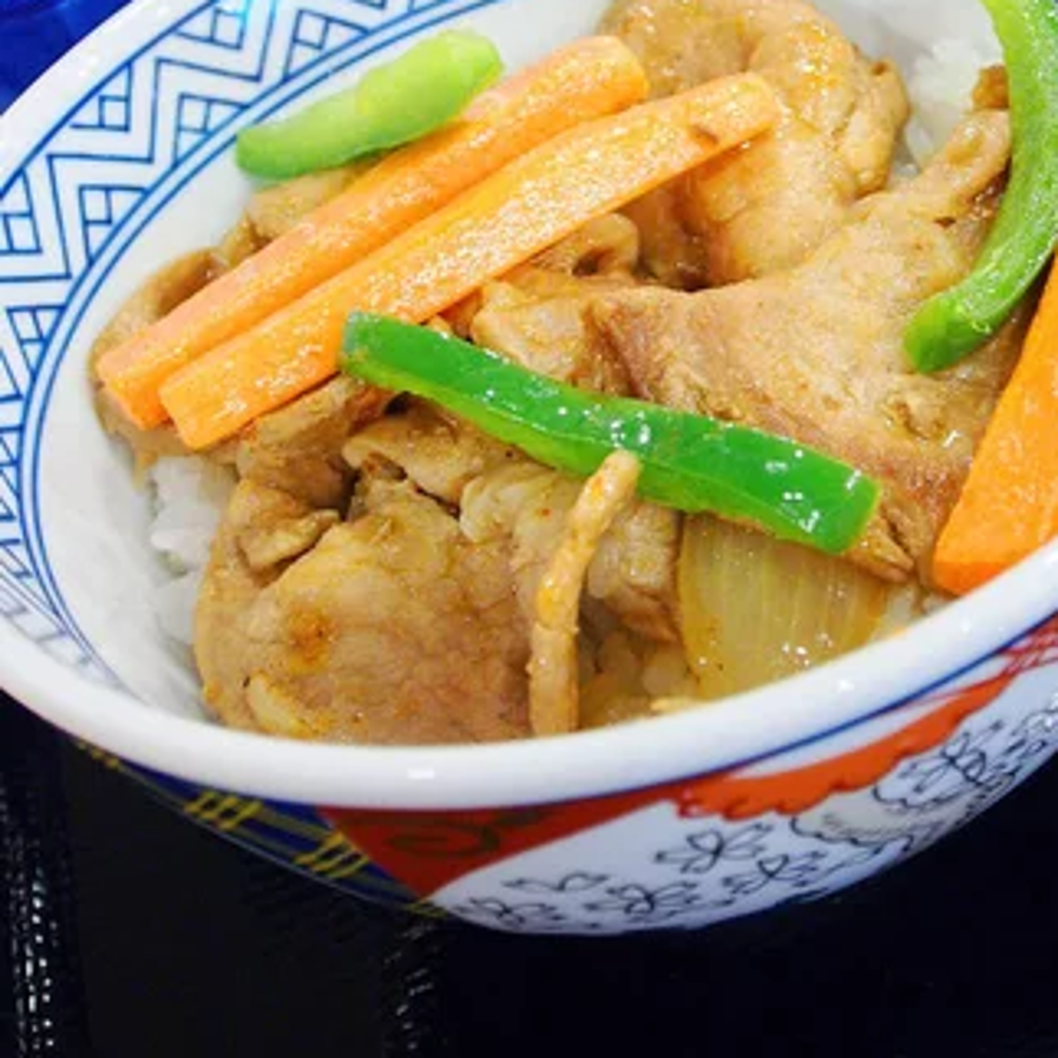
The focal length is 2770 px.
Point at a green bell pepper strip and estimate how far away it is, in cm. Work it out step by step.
Position in the image: (616, 425)
Opposite edges: (346, 340), (865, 517)
Span in pixels = √((865 - 346)² + (517 - 340)²) = 548 px
Actual span ≈ 5.7 cm
Depth = focal length · actual span / span in pixels = 2770 · 5.7 / 548 = 28.8 cm
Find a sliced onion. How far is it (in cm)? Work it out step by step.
Position in the image: (767, 606)
Opposite edges: (678, 599), (892, 616)
Span in pixels = √((892 - 678)² + (616 - 599)²) = 215 px
Actual span ≈ 2.2 cm
Depth = focal length · actual span / span in pixels = 2770 · 2.2 / 215 = 28.3 cm
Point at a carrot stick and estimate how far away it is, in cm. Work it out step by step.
Position in the image: (468, 244)
Opposite edges: (172, 415), (763, 80)
Span in pixels = √((763 - 172)² + (415 - 80)²) = 679 px
Actual span ≈ 8.0 cm
Depth = focal length · actual span / span in pixels = 2770 · 8.0 / 679 = 32.6 cm
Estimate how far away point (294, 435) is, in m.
0.312
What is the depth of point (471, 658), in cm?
29.0
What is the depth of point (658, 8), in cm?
35.4
